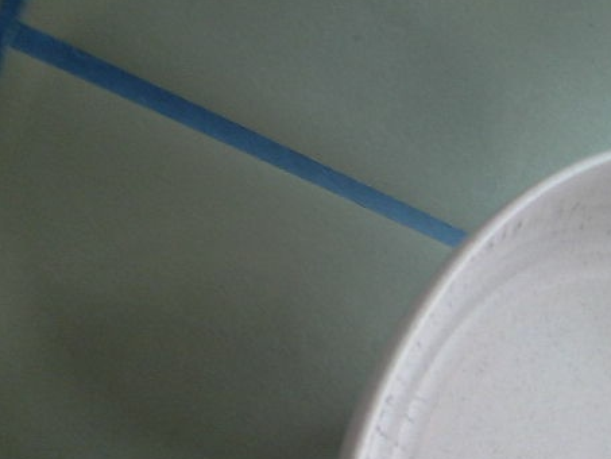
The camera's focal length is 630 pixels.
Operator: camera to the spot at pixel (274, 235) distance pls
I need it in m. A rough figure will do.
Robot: 0.27 metres
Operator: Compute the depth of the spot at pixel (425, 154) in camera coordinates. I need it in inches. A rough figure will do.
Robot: 12 inches
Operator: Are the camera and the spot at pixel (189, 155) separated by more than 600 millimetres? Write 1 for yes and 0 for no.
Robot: 0
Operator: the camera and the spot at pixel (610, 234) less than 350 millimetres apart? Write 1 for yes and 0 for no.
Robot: 1
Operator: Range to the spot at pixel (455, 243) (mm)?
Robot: 320 millimetres
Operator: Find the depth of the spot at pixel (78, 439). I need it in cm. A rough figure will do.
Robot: 24 centimetres
